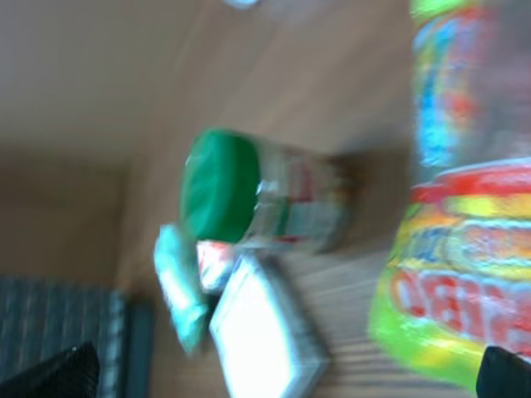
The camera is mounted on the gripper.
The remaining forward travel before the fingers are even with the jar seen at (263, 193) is 120 mm.
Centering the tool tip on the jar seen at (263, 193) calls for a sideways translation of 14 mm left.
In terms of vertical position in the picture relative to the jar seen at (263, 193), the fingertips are further down.
